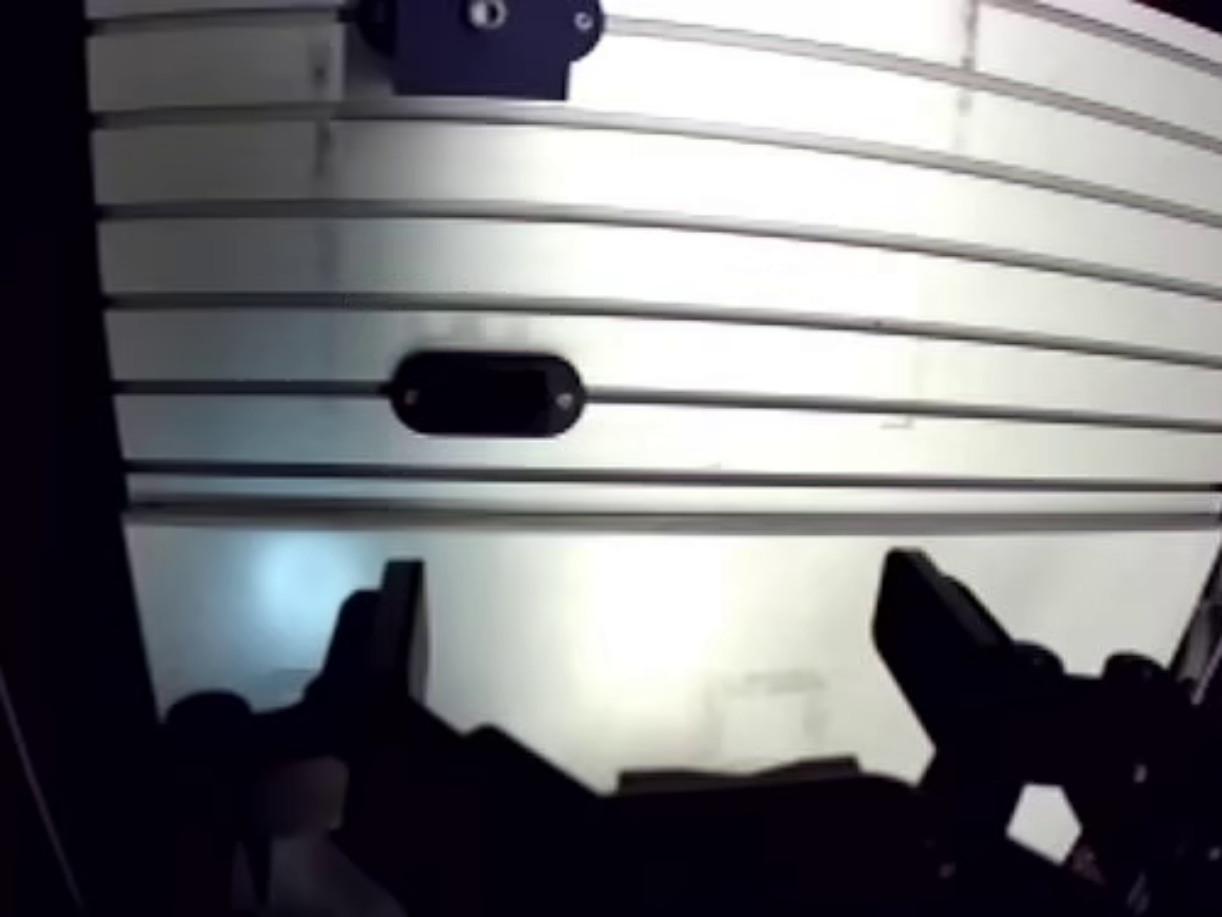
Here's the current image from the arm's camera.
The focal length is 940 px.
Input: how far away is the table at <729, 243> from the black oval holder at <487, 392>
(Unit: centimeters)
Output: 15.2 cm
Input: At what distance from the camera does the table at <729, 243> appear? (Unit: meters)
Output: 0.478 m
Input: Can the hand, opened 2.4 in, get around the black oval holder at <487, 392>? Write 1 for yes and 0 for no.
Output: 1
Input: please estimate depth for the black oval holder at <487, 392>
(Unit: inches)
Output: 19.6 in
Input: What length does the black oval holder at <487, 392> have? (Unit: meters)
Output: 0.110 m
